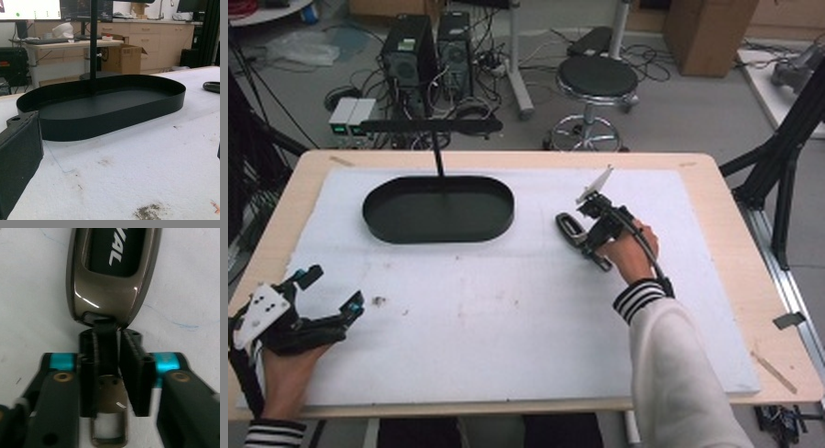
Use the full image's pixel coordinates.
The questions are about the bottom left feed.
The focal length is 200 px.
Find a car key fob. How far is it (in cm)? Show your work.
Position in the image: (112, 269)
Edges: (67, 273), (150, 278)
Span in the image = √((150 − 67)² + (278 − 273)²) = 83 px
True span ≈ 3.3 cm
Distance from the camera = focal length × true span / span in the image = 200 × 3.3 / 83 = 8.0 cm
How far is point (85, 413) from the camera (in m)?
0.079
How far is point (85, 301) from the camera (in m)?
0.080
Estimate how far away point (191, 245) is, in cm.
10.3
